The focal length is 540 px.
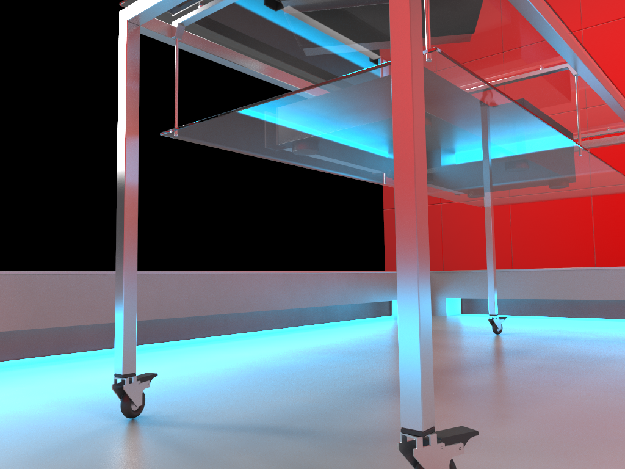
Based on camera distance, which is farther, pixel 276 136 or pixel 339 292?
pixel 339 292

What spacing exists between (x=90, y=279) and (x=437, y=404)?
1.06 metres

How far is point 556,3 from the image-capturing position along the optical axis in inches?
138

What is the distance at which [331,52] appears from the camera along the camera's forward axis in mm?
1118

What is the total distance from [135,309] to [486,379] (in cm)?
74

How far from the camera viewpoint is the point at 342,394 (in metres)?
1.04

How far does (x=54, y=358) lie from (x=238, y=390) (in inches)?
30.6

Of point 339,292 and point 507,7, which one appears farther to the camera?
point 339,292

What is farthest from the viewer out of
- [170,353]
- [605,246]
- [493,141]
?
[605,246]

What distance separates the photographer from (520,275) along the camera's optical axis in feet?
9.09

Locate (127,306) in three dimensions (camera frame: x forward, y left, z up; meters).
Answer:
(0.86, 0.29, -0.11)

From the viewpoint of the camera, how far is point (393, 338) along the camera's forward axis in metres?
1.98

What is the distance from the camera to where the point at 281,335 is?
2.12 metres

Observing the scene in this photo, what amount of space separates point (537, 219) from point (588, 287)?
1017 mm

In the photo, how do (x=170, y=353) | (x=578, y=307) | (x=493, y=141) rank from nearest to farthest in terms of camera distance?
(x=493, y=141) → (x=170, y=353) → (x=578, y=307)

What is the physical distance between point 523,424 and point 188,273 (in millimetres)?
1249

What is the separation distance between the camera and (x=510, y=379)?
1157 mm

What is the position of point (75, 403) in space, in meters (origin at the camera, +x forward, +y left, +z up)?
(0.99, 0.43, -0.31)

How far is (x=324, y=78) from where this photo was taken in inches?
49.6

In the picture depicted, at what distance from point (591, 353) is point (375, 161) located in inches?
34.6

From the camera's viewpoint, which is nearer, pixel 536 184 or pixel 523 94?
pixel 523 94

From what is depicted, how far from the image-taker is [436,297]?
3067 mm

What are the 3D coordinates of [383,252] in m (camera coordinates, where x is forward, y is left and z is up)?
(4.23, -0.56, -0.14)
